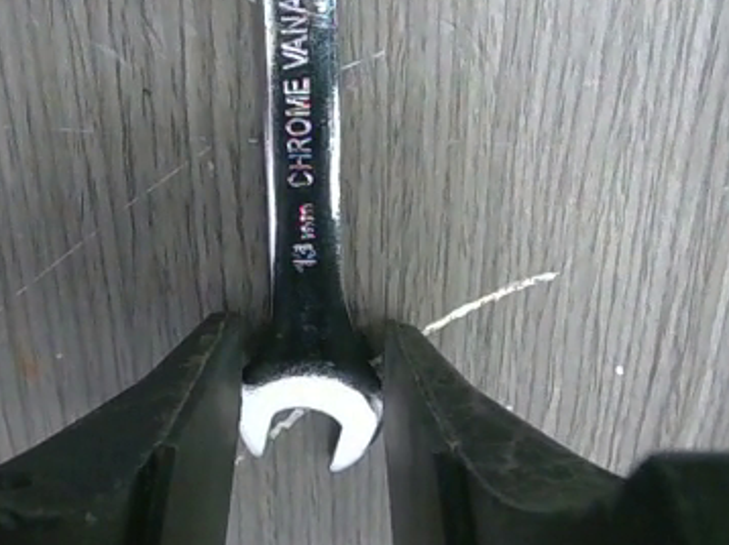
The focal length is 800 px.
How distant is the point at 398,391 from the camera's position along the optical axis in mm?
123

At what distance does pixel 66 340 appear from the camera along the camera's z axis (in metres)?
0.15

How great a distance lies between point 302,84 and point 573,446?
0.09m

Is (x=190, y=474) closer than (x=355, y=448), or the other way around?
(x=190, y=474)

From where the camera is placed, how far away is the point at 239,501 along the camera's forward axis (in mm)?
167

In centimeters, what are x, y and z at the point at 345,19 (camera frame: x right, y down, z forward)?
(-0.3, -4.1, 12.7)

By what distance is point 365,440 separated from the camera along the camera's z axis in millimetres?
158

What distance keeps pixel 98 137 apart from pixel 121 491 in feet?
0.27

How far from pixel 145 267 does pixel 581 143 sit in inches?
3.15

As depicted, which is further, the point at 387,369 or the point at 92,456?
the point at 387,369

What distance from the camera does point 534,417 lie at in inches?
6.40

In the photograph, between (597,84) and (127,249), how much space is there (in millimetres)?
86

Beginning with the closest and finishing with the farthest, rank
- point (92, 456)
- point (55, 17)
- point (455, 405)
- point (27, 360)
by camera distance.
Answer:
point (92, 456) < point (455, 405) < point (55, 17) < point (27, 360)

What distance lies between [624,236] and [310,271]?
0.187 ft

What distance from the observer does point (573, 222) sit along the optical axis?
14.5cm

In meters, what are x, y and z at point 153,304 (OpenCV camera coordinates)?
(-0.039, 0.006, 0.146)

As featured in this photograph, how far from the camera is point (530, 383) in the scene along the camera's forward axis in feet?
0.52

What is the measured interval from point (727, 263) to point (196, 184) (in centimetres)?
9.8

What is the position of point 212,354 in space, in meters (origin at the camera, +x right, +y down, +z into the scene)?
(-0.023, 0.012, 0.120)

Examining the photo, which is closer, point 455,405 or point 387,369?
point 455,405

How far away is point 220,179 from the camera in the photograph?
137 millimetres

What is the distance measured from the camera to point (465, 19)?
0.13 m

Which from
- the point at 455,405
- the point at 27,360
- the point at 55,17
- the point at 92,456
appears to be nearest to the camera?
the point at 92,456
